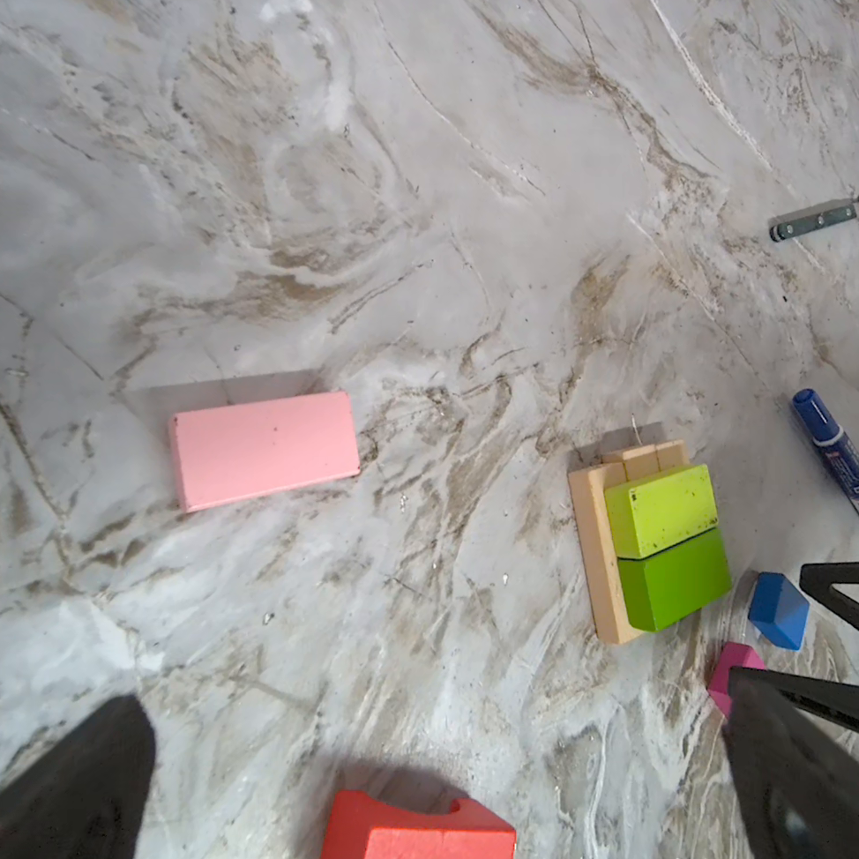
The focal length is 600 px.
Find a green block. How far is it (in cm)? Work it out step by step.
Pixel: (674, 582)
Endpoints: (666, 551), (687, 615)
Size in the image = √((687 − 666)² + (615 − 551)²) = 67 px
True size ≈ 3.0 cm
Distance from the camera = focal length × true size ÷ size in the image = 600 × 3.0 ÷ 67 = 26.9 cm
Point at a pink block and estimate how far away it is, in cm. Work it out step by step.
Pixel: (268, 446)
Endpoints: (175, 463), (354, 433)
Size in the image = √((354 − 175)² + (463 − 433)²) = 181 px
True size ≈ 6.0 cm
Distance from the camera = focal length × true size ÷ size in the image = 600 × 6.0 ÷ 181 = 19.9 cm
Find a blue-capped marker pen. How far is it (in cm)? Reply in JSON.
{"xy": [838, 454], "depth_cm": 40.1}
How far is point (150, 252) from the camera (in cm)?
20.5
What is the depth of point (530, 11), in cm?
32.4
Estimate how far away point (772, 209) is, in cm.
42.8
